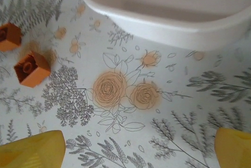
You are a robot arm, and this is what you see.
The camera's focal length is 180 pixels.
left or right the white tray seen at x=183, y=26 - right
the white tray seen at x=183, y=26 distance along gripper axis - 50 millimetres
